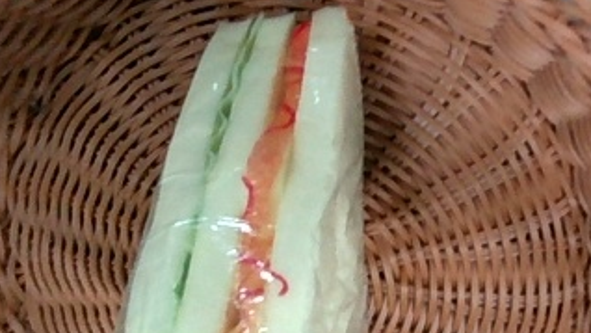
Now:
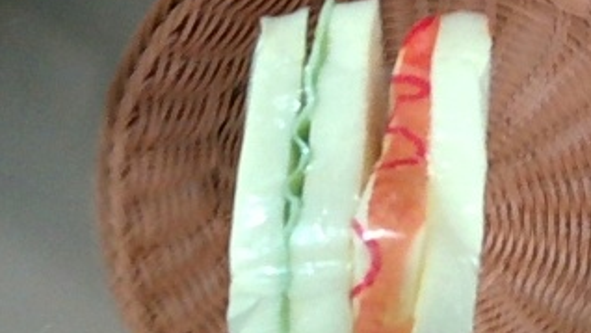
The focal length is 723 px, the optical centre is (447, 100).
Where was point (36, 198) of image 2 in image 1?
out of view
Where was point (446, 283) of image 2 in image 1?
moved
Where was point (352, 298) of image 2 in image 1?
moved
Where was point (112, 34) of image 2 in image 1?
out of view
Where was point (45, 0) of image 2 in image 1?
out of view
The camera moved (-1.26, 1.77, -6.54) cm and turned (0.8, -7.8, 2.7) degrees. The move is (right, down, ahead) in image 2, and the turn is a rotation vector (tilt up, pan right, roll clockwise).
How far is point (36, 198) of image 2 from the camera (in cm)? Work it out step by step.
In image 1: out of view, so can't triangulate
Depth ≈ 38.8 cm
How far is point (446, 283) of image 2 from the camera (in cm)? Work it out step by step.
In image 1: it moved, so can't triangulate
Depth ≈ 12.5 cm
